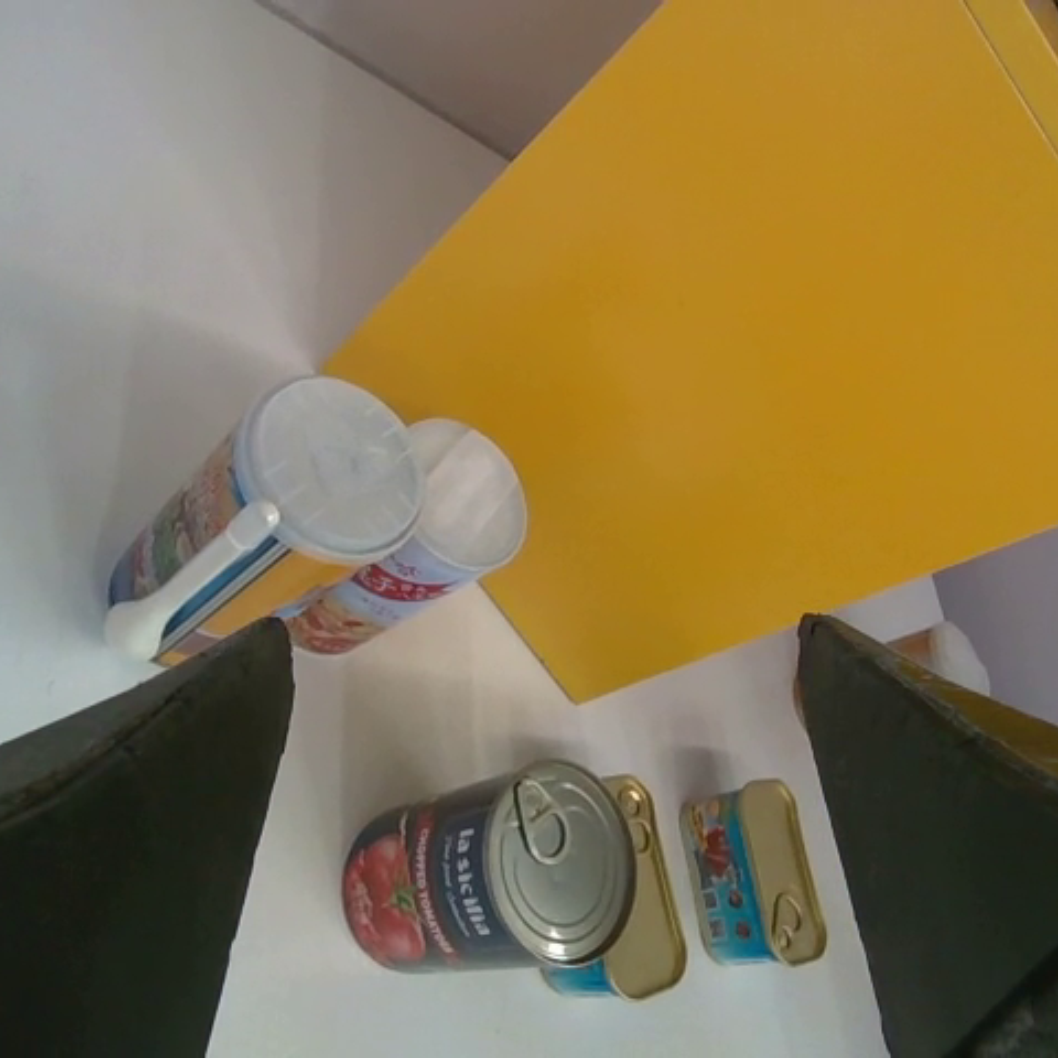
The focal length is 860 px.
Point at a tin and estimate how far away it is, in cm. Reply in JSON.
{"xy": [501, 871], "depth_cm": 30.5}
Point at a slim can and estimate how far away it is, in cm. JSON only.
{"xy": [472, 523], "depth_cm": 33.9}
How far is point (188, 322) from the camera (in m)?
0.430
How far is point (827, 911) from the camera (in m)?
0.586
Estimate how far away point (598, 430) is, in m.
0.401
